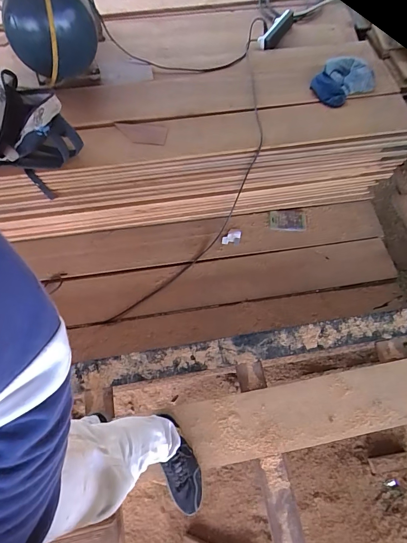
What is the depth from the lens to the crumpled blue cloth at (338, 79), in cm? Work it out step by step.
Edges: (310, 83), (375, 82)
Real size parallel to the image plane ≈ 26.7 cm
Size in pixels = √((375 − 310)² + (83 − 82)²) = 65 px
Focal length ≈ 340 px
Distance from the camera = focal length × real size / size in pixels = 340 × 26.7 / 65 = 139.7 cm
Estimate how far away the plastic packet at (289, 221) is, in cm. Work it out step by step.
Edges: (269, 220), (305, 220)
Real size parallel to the image plane ≈ 16.1 cm
Size in pixels = 305 − 269 = 36 px
Distance from the camera = focal length × real size / size in pixels = 340 × 16.1 / 36 = 152.1 cm
